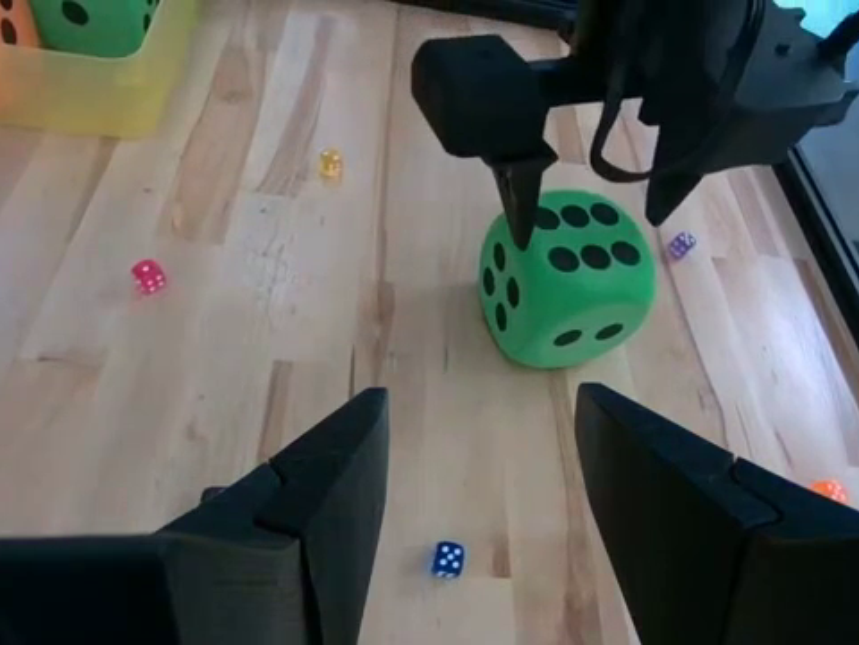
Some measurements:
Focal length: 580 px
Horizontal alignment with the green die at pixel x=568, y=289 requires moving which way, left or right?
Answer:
Right.
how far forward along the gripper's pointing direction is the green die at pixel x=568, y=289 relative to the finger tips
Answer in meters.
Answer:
0.19 meters.
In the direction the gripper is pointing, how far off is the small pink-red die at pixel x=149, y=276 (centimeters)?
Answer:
22 centimeters.
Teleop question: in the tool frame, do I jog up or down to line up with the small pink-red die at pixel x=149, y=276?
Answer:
Down.
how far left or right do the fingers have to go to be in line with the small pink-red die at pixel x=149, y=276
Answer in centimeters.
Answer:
Left: 18 centimeters.
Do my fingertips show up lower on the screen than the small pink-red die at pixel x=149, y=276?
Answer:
Yes.
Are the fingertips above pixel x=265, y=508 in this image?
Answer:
Yes.
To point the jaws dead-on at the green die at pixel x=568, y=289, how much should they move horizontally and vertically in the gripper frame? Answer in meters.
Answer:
Right: 0.06 meters; down: 0.03 meters.
